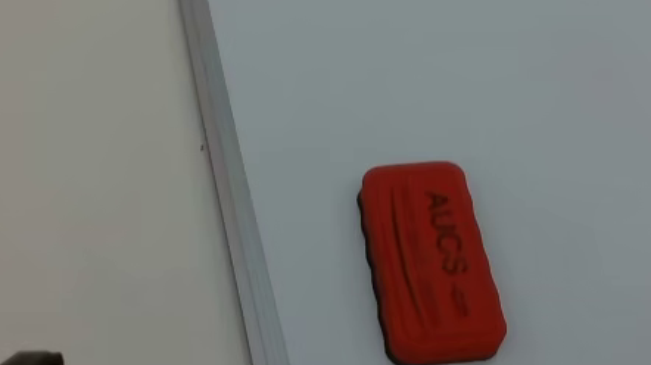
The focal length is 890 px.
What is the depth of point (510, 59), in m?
0.57
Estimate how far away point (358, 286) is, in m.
0.46
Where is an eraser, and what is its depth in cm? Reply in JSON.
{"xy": [433, 262], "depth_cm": 44.3}
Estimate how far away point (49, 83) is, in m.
0.52
